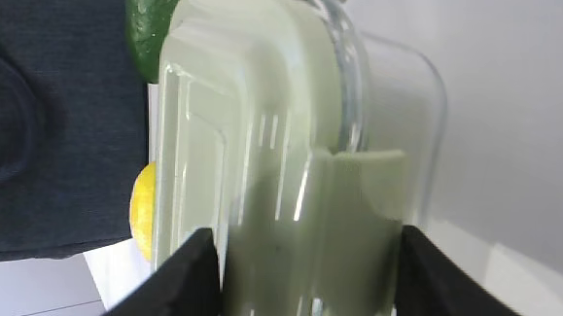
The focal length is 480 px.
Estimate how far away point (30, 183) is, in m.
0.351
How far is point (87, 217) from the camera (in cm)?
37.2
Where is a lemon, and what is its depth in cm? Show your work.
Location: (142, 201)
Opposite edges: (139, 247), (144, 168)
Size in pixels = sqrt((144 - 139)**2 + (247 - 168)**2) = 79 px
Real size ~ 4.4 cm
Distance = focal length * real size / size in pixels = 480 * 4.4 / 79 = 26.7 cm
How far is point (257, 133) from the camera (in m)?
0.096
